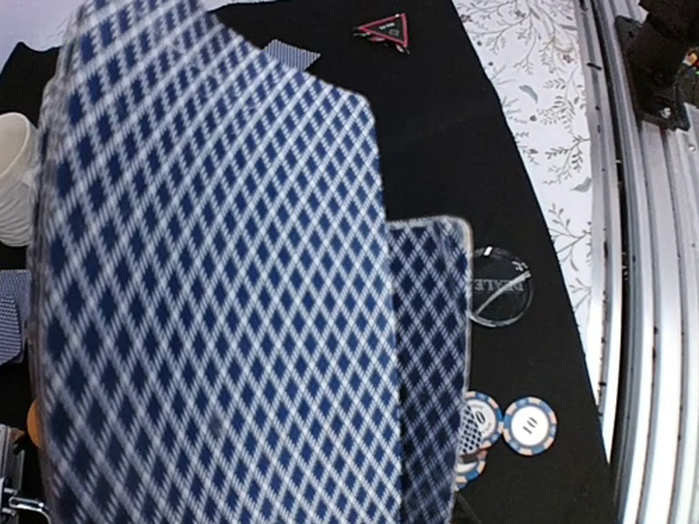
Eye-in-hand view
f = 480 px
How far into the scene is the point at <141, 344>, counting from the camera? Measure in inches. 1.8
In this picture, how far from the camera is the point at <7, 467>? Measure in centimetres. 26.1
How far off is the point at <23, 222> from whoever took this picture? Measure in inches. 13.6
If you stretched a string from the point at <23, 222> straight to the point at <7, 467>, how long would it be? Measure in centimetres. 20.6
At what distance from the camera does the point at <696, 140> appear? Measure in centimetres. 41.4
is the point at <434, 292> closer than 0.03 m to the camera no
